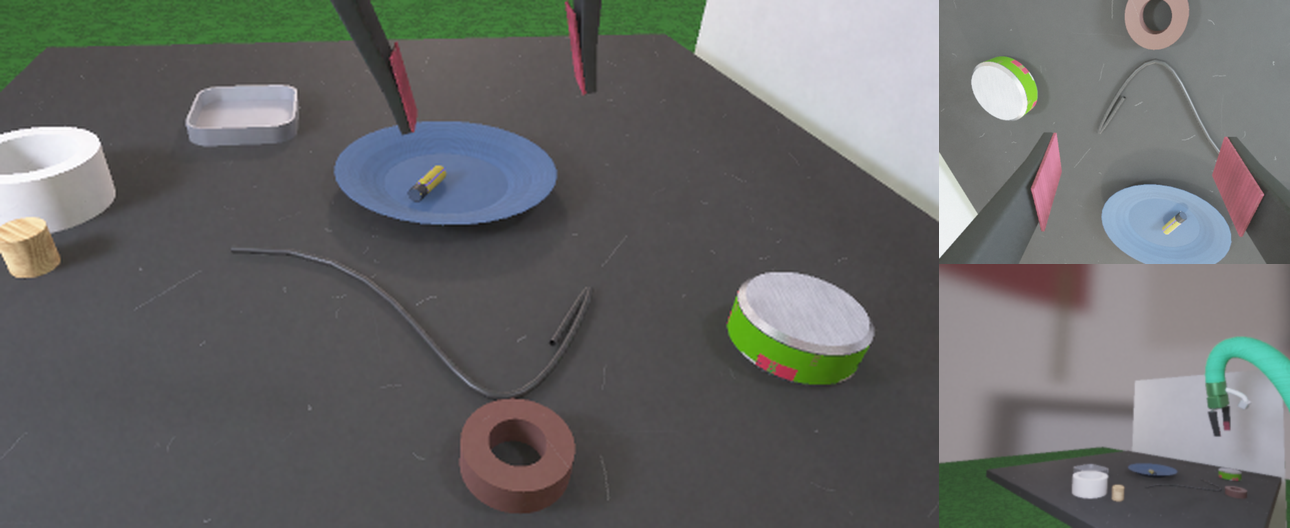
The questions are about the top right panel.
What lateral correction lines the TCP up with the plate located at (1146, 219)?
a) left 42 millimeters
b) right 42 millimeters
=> b) right 42 millimeters
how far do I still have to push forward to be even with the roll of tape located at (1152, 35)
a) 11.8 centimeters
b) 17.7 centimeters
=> b) 17.7 centimeters
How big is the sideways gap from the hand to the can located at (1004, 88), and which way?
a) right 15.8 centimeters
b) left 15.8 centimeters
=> b) left 15.8 centimeters
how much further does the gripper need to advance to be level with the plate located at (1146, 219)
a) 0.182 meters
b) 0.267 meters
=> a) 0.182 meters
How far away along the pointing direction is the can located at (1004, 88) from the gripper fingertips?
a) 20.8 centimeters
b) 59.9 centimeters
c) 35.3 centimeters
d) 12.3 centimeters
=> a) 20.8 centimeters
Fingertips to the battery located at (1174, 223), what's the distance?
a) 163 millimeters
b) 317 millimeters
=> b) 317 millimeters
